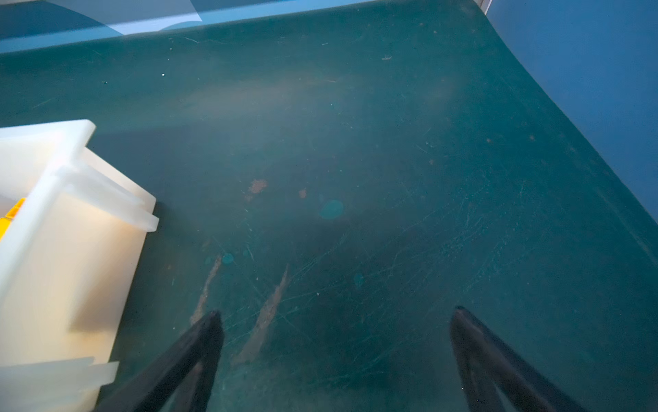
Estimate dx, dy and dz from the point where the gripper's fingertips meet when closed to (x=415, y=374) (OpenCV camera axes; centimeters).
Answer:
(5.1, 4.9, 4.1)

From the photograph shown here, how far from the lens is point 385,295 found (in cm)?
15.5

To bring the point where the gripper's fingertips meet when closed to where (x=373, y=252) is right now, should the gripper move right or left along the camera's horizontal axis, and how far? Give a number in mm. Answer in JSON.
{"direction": "right", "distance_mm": 33}

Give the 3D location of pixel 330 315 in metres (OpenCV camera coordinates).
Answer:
(0.001, 0.075, 0.151)

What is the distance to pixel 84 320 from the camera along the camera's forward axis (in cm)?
12.9

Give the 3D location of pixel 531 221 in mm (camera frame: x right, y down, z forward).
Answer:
(152, 21, 174)

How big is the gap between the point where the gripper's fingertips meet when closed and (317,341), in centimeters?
6.3

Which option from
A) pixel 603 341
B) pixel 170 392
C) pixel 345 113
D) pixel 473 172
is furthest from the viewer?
pixel 345 113

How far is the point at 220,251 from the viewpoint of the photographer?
0.17m

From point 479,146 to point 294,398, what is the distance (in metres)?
0.23

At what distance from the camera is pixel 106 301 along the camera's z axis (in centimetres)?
14.4

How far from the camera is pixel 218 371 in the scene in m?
0.14

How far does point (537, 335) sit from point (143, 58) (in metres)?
0.47

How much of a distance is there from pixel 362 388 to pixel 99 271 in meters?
0.17

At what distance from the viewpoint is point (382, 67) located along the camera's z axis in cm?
26.7

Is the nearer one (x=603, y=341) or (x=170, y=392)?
(x=170, y=392)

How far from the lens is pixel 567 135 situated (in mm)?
209

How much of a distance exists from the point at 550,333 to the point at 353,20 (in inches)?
14.34

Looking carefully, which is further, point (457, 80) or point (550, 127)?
point (457, 80)

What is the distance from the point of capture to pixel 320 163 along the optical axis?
0.21 meters

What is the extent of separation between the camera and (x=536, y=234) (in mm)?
169

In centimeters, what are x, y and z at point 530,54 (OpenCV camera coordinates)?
(22.2, -14.3, 25.4)

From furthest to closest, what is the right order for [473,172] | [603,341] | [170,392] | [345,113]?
[345,113]
[473,172]
[603,341]
[170,392]

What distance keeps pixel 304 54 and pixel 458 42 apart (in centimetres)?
18.8

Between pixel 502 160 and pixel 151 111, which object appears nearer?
pixel 502 160

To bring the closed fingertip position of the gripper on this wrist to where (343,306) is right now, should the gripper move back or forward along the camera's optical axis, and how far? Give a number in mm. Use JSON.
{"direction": "forward", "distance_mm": 59}

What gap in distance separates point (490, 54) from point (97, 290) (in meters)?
0.41
